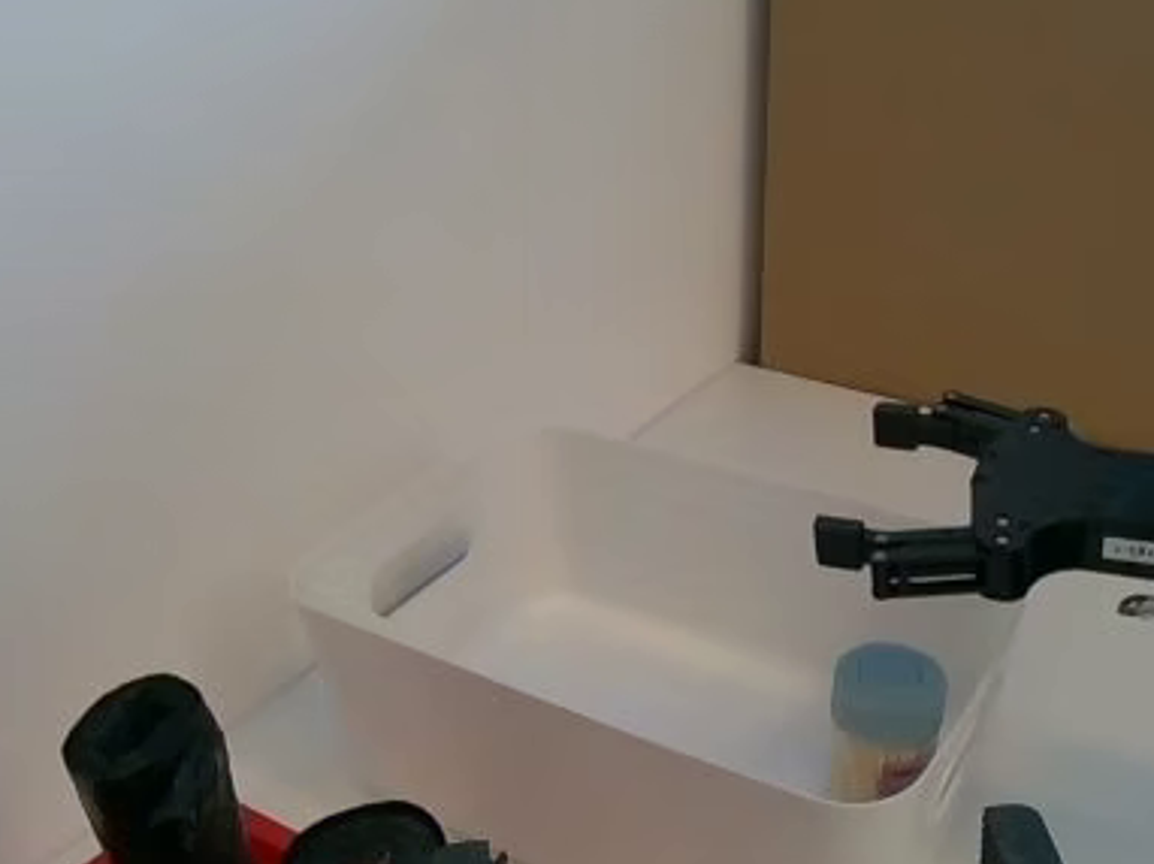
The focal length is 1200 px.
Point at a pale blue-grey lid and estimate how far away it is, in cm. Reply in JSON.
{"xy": [889, 687], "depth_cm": 50.8}
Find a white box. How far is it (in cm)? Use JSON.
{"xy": [581, 638], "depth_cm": 66.7}
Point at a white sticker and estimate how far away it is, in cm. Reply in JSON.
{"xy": [1140, 551], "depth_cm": 41.0}
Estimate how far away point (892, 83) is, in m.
0.83
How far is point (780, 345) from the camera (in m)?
0.96
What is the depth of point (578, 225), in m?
0.76
